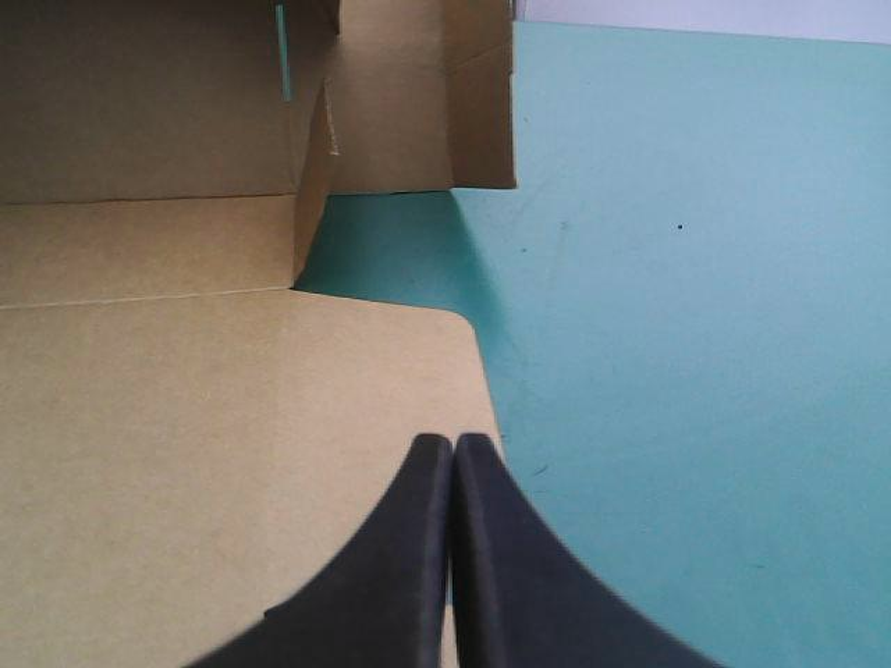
whats the distance gripper tips -> the lid at [209, 444]
[A] 212 mm
[B] 870 mm
[C] 429 mm
A

